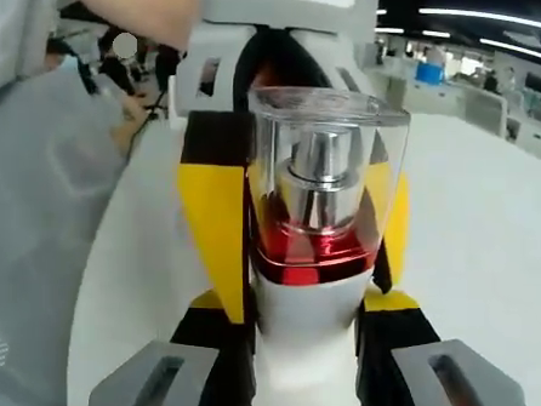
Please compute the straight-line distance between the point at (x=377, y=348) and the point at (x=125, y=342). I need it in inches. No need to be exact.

7

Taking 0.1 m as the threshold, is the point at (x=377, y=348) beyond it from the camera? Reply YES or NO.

NO

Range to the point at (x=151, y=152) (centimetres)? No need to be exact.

45

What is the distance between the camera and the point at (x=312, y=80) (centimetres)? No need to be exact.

11

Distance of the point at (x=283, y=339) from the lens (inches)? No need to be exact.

3

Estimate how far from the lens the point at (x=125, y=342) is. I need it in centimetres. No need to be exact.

15

